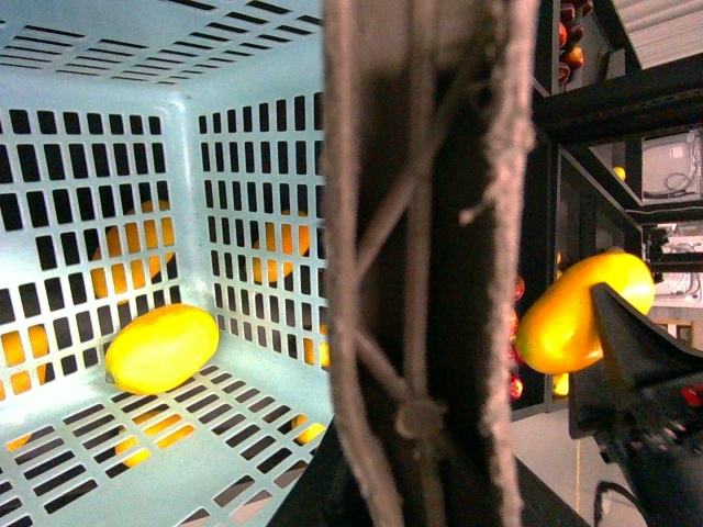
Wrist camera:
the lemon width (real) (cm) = 5.7
